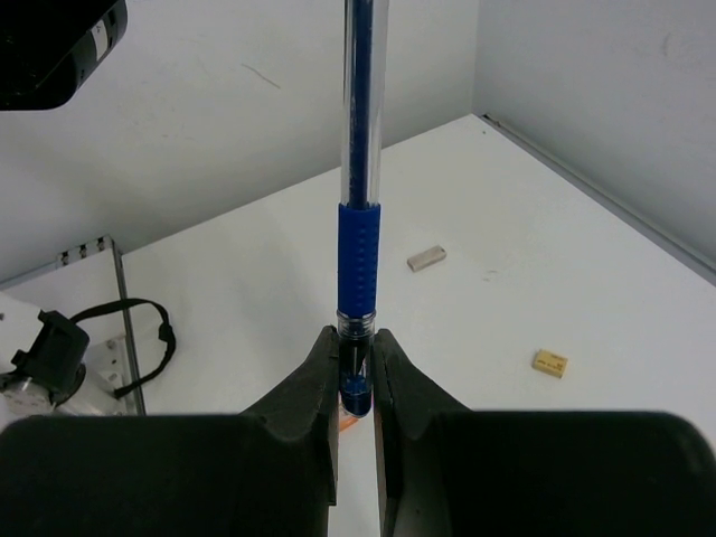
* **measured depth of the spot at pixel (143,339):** 60.5 cm
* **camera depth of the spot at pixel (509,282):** 59.4 cm
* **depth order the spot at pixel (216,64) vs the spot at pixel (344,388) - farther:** The spot at pixel (216,64)
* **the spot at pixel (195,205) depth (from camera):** 82.8 cm
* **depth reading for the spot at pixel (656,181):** 64.6 cm
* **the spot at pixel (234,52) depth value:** 69.0 cm
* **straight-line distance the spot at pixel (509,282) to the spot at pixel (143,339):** 50.7 cm
